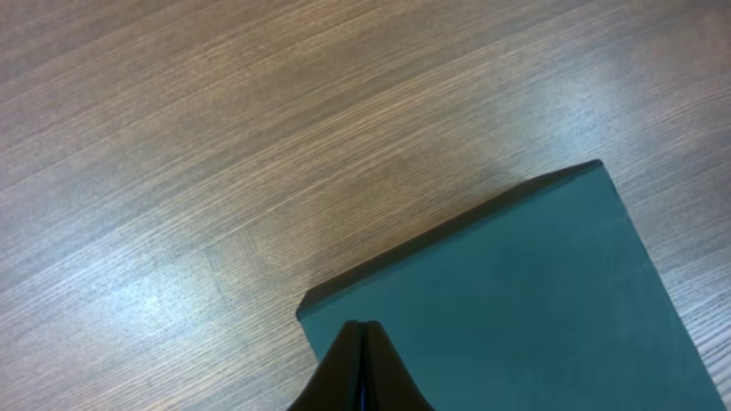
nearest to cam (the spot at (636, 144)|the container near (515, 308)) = The container near (515, 308)
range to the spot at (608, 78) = 0.311 metres
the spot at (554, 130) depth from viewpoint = 0.305 metres
